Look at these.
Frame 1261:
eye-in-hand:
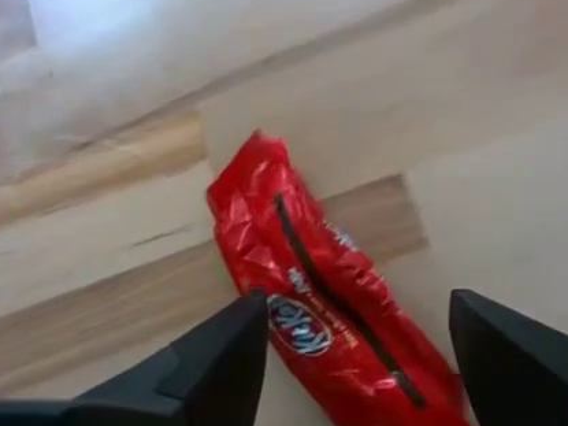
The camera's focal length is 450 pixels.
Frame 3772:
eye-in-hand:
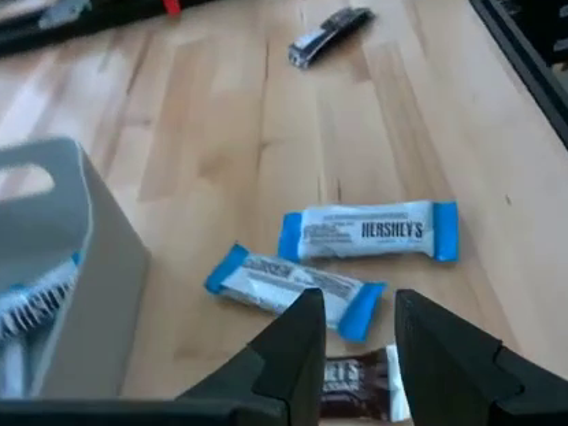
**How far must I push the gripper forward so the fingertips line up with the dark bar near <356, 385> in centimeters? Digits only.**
6

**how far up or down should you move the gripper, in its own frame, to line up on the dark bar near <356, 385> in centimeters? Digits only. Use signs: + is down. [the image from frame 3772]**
7

